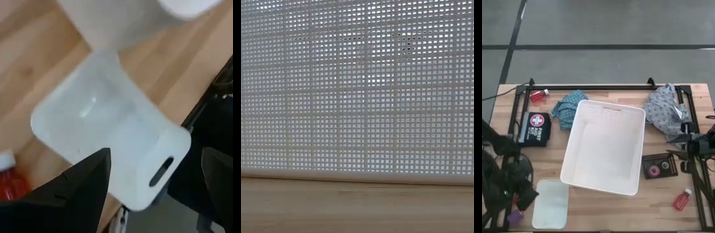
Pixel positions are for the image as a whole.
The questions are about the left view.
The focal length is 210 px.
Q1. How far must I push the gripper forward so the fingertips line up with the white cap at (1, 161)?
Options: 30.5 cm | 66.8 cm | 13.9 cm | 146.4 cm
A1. 13.9 cm

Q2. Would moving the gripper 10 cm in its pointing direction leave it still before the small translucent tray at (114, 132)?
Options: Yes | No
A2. Yes

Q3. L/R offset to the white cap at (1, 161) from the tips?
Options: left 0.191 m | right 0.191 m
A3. left 0.191 m

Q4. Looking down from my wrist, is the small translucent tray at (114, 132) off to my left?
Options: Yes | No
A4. Yes

